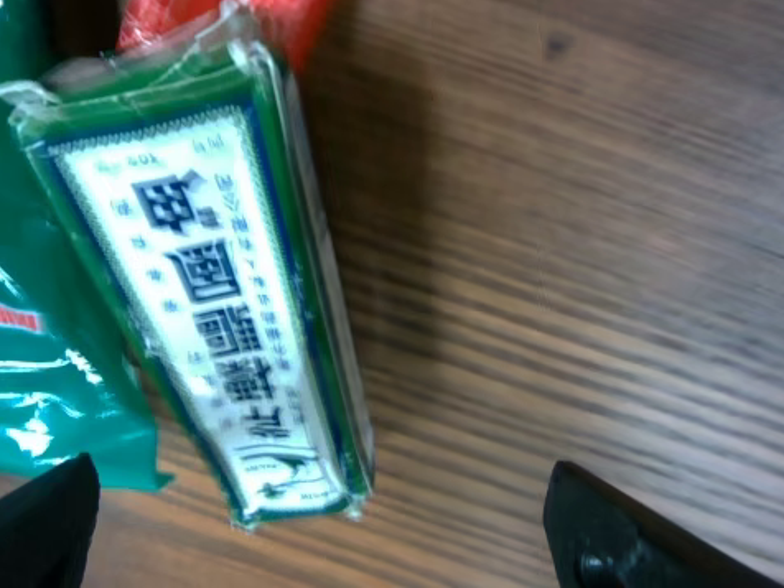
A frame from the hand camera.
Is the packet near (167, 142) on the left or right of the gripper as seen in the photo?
I'm going with left.
